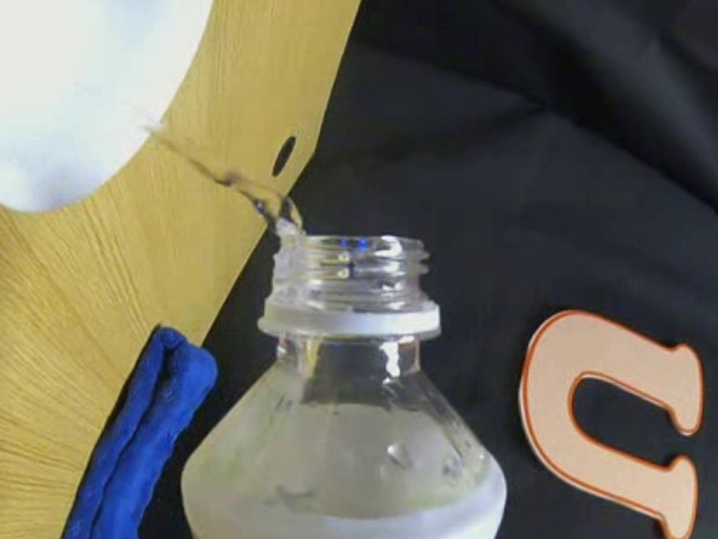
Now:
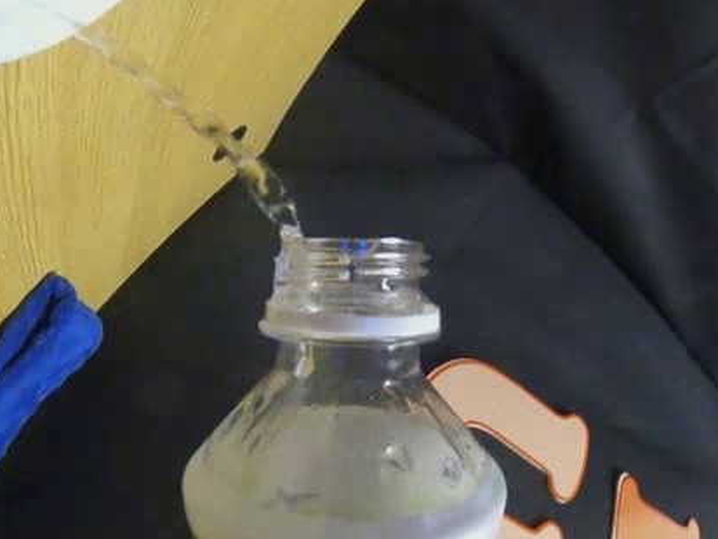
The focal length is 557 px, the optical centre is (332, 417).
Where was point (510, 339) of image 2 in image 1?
[602, 282]
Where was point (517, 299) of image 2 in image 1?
[597, 241]
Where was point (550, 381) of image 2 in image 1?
[651, 316]
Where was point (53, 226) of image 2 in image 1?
[149, 286]
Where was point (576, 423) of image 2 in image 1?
[685, 353]
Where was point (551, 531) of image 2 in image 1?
[683, 465]
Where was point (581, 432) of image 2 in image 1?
[692, 360]
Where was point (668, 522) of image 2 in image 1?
out of view
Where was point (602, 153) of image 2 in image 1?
[638, 84]
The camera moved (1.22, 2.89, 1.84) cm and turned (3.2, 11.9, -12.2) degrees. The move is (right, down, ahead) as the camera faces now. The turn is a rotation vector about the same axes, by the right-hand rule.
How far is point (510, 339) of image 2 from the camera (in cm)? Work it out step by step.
Match in image 1: (602, 282)
Lens distortion: too large to triangulate
Depth ≈ 81.5 cm
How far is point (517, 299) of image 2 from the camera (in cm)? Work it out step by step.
Match in image 1: (597, 241)
Lens distortion: too large to triangulate
Depth ≈ 83.9 cm
